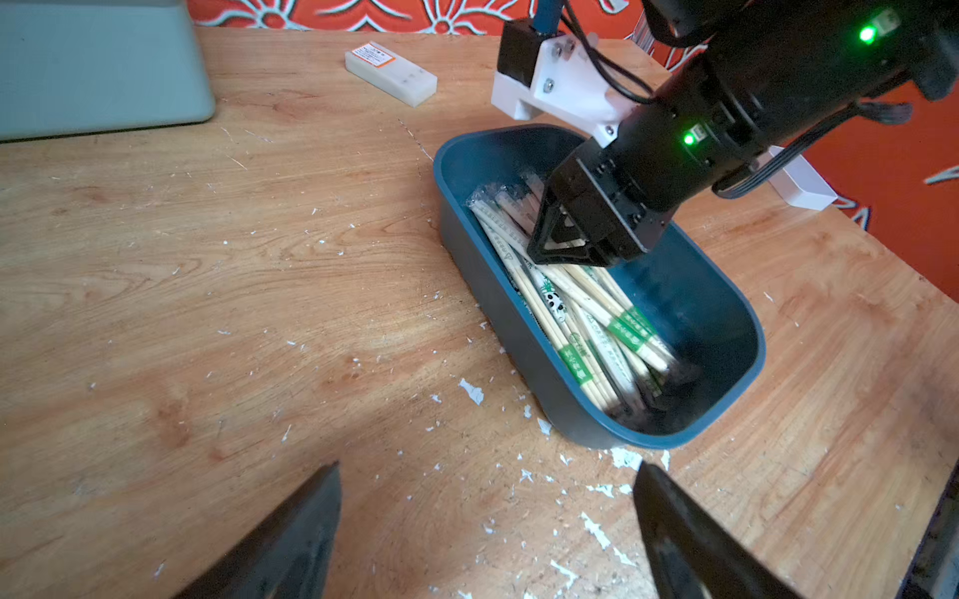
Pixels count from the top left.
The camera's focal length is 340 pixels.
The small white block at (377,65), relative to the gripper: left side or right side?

Left, I think.

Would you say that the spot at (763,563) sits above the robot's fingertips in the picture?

No.

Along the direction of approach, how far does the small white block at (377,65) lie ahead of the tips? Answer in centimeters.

Around 39.0 centimeters forward.

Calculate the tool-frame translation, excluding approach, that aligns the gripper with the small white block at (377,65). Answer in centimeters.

The gripper should go 12.2 centimeters left and 13.0 centimeters up.

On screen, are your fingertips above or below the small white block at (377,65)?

In the shot, the fingertips are below the small white block at (377,65).

